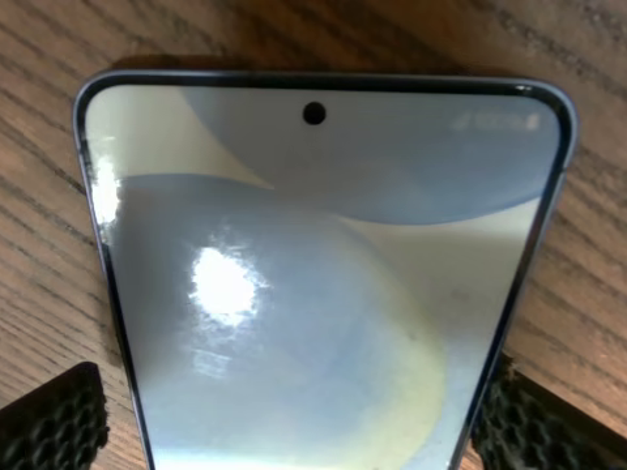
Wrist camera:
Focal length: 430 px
**Question:** What distance is pixel (x=102, y=435) from the camera at?
**Answer:** 9.1 centimetres.

**Question:** Can you see whether pixel (x=311, y=140) or pixel (x=400, y=380) is farther from the camera?
**Answer:** Pixel (x=400, y=380).

**Question:** Tell me how far into the scene pixel (x=469, y=135) sits, measured from the camera.
**Answer:** 7.0 centimetres.

